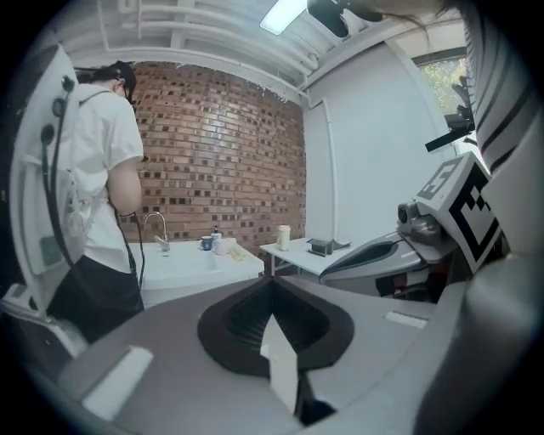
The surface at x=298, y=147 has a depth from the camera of 1.271 m.
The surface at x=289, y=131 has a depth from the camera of 1.199 m.
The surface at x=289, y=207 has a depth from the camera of 1.242 m.
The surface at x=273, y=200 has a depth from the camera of 1.141 m.
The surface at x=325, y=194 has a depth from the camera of 1.143 m.
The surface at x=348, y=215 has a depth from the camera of 0.986 m.
